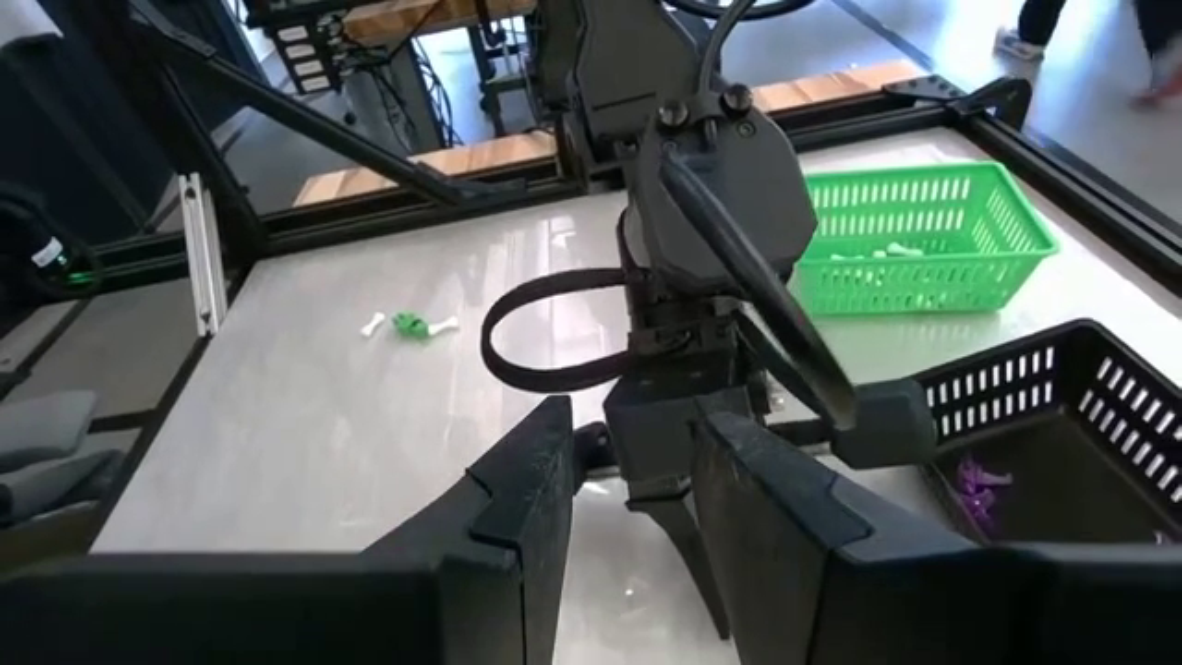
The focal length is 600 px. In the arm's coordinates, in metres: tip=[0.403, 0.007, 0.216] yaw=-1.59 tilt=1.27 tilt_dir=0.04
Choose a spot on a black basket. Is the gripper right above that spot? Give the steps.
Black basket: pixel (1053, 405)
Going straight down, the gripper lands: below the image
Error right in the image ~ 0.210 m
Error up in the image ~ 0.152 m
Image right, in the arm's axes = (cos(yaw), sin(yaw)) = (cos(-1.59), sin(-1.59)) = (-0.019, -1.000)
Image up, in the arm's axes = (-sin(yaw), cos(yaw)) = (1.000, -0.019)
Move = error right * image right + error up * image up = 0.210 * (-0.019, -1.000) + 0.152 * (1.000, -0.019) = (0.148, -0.213) m
Target = tip + move = (0.403, 0.007) + (0.148, -0.213) = (0.551, -0.206) m
Distance to move = sqrt(0.148**2 + (-0.213)**2) = 0.259 m
Lined up (within 0.02 m)? 0.259 >= 0.02, so no
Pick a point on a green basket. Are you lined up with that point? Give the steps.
Green basket: pixel (950, 211)
Going straight down, the gripper lands: below the image
Error right in the image ~ 0.233 m
Error up in the image ~ 0.332 m
Image right, in the arm's axes = (cos(yaw), sin(yaw)) = (cos(-1.59), sin(-1.59)) = (-0.019, -1.000)
Image up, in the arm's axes = (-sin(yaw), cos(yaw)) = (1.000, -0.019)
Move = error right * image right + error up * image up = 0.233 * (-0.019, -1.000) + 0.332 * (1.000, -0.019) = (0.328, -0.239) m
Target = tip + move = (0.403, 0.007) + (0.328, -0.239) = (0.731, -0.232) m
Distance to move = sqrt(0.328**2 + (-0.239)**2) = 0.406 m
Lined up (within 0.02 m)? 0.406 >= 0.02, so no
